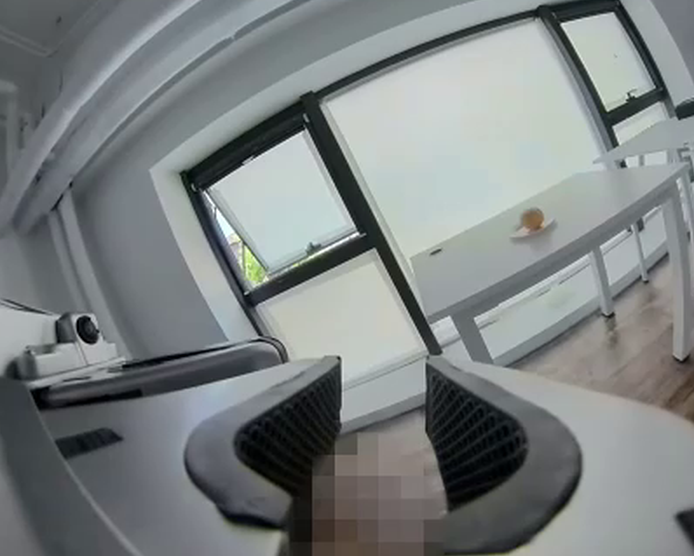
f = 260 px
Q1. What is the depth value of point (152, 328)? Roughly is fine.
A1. 1.30 metres

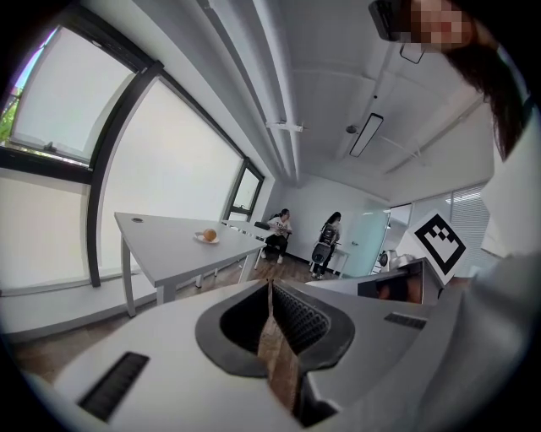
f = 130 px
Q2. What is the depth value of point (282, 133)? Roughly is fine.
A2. 1.39 metres

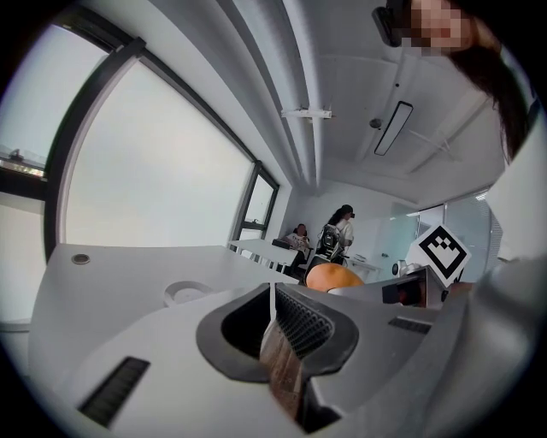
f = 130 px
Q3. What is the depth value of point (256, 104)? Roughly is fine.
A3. 0.86 metres

